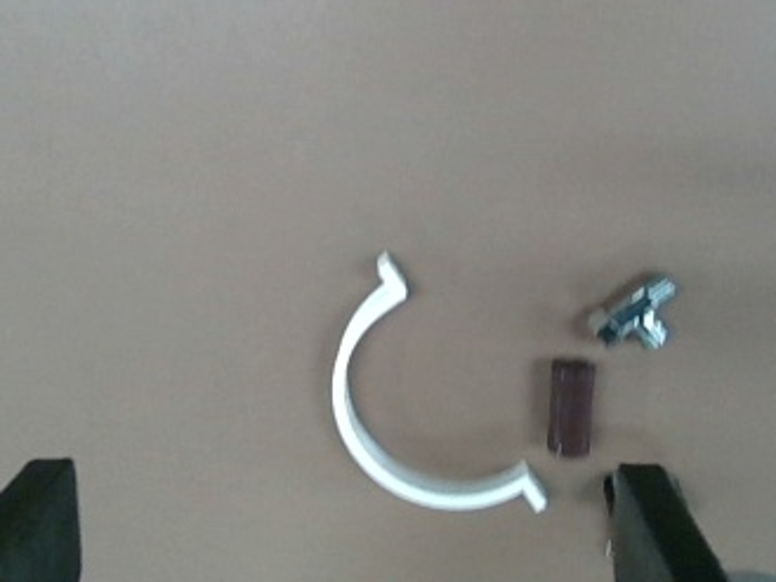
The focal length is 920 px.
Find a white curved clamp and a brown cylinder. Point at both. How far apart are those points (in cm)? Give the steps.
White curved clamp: at (409, 484), depth ≈ 61.8 cm
Brown cylinder: at (571, 378), depth ≈ 59.5 cm
Difference across the image ≈ 13.1 cm
Depth difference = 61.8 - 59.5 = 2.3 cm
Straight-line distance = sqrt(difference across the image^2 + depth difference^2) = sqrt(13.1^2 + 2.3^2) = 13.3 cm
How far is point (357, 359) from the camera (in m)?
0.627
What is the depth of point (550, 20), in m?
0.591
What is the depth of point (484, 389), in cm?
62.6
